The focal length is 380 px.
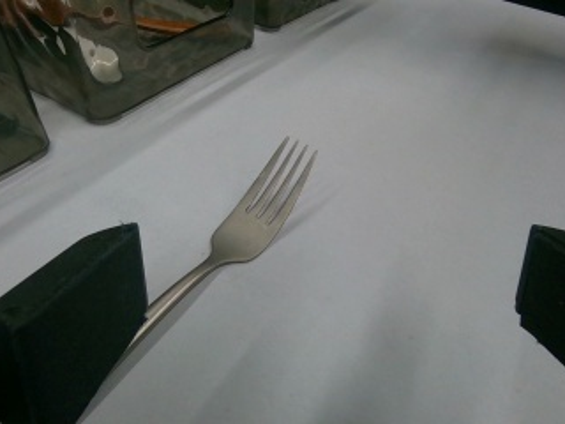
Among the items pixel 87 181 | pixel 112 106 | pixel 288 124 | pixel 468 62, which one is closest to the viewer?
pixel 87 181

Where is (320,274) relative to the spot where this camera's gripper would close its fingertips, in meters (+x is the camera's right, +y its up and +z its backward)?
(0.002, -0.020, -0.047)

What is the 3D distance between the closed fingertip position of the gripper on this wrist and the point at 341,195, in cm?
8.5

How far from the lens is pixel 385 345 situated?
0.460 ft

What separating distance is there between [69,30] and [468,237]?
0.21 meters

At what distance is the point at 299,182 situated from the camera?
0.644 feet

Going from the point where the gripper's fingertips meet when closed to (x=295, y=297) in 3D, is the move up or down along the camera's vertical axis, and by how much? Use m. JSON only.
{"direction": "down", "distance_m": 0.027}

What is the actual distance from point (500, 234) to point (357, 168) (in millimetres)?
79

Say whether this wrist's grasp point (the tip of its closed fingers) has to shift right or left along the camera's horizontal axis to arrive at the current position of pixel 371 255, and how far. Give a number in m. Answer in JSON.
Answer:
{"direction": "right", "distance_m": 0.025}

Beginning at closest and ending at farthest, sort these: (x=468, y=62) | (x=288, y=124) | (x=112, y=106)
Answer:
(x=112, y=106)
(x=288, y=124)
(x=468, y=62)

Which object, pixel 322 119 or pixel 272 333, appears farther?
pixel 322 119

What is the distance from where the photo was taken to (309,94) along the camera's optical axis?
0.26 m

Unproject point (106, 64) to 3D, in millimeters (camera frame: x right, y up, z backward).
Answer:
(-89, 75, -196)

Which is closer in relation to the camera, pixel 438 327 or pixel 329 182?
pixel 438 327

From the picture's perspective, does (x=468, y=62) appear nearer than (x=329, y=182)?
No

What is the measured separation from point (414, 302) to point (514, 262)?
0.06 m

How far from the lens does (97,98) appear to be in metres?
0.20

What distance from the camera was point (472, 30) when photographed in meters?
0.38

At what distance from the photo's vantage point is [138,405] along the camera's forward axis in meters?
0.12

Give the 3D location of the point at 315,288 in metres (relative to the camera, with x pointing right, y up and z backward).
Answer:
(0.013, -0.031, -0.155)

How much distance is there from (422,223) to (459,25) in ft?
1.00

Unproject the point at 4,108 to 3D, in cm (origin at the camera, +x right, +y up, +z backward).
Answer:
(-11.9, 4.4, -16.7)

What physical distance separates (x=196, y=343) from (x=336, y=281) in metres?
0.06

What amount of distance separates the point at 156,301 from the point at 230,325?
0.097 feet

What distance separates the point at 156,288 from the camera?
0.485ft

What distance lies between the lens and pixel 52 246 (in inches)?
6.16

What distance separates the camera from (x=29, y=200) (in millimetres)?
172
